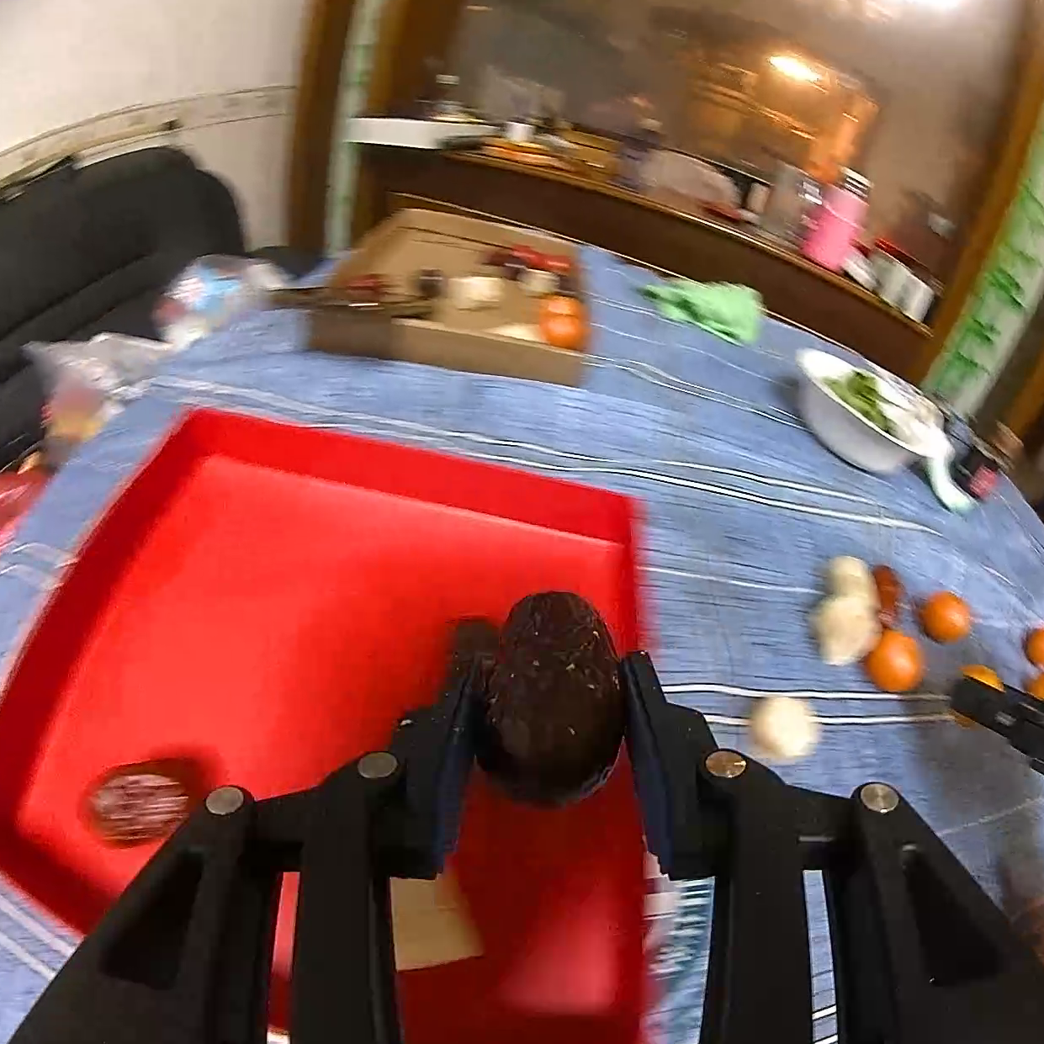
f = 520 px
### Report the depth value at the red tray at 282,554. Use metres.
0.210 metres.

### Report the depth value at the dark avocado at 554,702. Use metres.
0.099 metres.

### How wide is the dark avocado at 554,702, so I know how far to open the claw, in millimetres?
31 millimetres.

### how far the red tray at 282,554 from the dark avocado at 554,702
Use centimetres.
16.6 centimetres.

